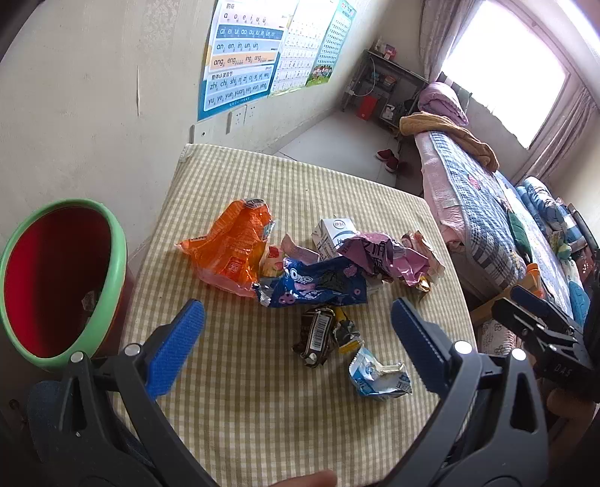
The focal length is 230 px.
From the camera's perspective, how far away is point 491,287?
499mm

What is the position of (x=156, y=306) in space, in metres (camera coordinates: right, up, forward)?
(-0.156, -0.079, 0.211)

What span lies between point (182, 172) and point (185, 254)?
16.4 cm

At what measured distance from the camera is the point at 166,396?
6.18 inches

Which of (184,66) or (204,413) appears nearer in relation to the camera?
(204,413)

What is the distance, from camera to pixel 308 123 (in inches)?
57.97

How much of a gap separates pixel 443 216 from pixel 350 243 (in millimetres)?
444

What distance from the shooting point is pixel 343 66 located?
1.413 m

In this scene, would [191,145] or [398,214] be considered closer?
[191,145]

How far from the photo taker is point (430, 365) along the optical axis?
6.7 centimetres

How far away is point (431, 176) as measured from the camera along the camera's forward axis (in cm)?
76.7

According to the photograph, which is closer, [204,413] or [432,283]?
[204,413]

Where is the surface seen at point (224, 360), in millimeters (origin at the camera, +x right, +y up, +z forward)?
(-76, -130, 203)

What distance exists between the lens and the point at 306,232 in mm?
342

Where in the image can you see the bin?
(64, 277)

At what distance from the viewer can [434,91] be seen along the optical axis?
149.7 centimetres

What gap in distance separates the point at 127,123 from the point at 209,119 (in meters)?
0.297

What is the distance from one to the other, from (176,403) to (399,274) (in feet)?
0.901
